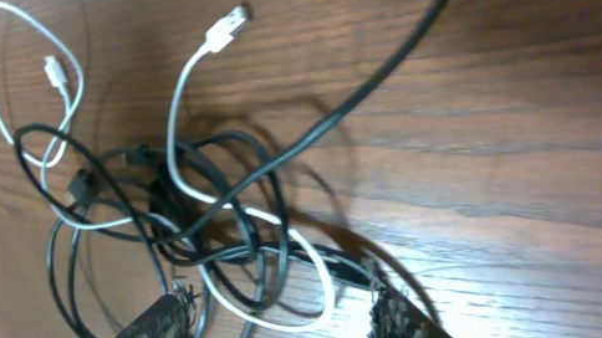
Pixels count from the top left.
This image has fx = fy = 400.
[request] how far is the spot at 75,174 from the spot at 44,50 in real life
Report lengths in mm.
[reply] 104 mm.
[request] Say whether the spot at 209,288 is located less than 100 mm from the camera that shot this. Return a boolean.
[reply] False
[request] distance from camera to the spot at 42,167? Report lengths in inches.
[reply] 12.1 in.
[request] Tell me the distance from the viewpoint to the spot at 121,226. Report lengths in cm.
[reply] 28.3 cm.
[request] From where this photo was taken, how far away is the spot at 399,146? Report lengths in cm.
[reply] 18.8 cm.
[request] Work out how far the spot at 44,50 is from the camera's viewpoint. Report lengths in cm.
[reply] 30.2 cm.
